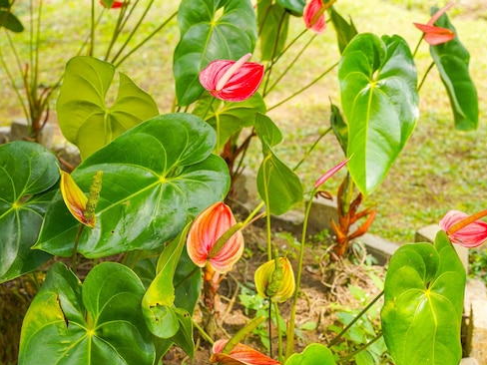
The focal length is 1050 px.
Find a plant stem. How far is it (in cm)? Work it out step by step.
Pixel: (354, 320)
Opposite edges: (328, 346), (382, 290)
Size in pixels = √((382 − 328)² + (346 − 290)²) = 78 px
Physical size ≈ 12.2 cm
Depth = focal length × physical size ÷ size in pixels = 1050 × 12.2 ÷ 78 = 164.2 cm
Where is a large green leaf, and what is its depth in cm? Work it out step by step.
Pixel: (142, 188)
Opposite edges: (46, 250), (216, 139)
Size in pixels = √((216 − 46)² + (250 − 139)²) = 203 px
Physical size ≈ 27.9 cm
Depth = focal length × physical size ÷ size in pixels = 1050 × 27.9 ÷ 203 = 144.3 cm
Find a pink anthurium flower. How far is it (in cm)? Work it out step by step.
Pixel: (211, 236)
Opposite edges: (213, 204), (218, 272)
Size in pixels = √((218 − 213)² + (272 − 204)²) = 68 px
Physical size ≈ 9.0 cm
Depth = focal length × physical size ÷ size in pixels = 1050 × 9.0 ÷ 68 = 139.0 cm
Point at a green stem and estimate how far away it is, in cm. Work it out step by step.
Pixel: (297, 286)
Opposite edges: (281, 362), (313, 188)
Size in pixels = √((313 − 281)² + (362 − 188)²) = 177 px
Physical size ≈ 28.2 cm
Depth = focal length × physical size ÷ size in pixels = 1050 × 28.2 ÷ 177 = 167.3 cm
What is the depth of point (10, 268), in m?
1.454
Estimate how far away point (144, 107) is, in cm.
164.0
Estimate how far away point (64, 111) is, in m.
1.626
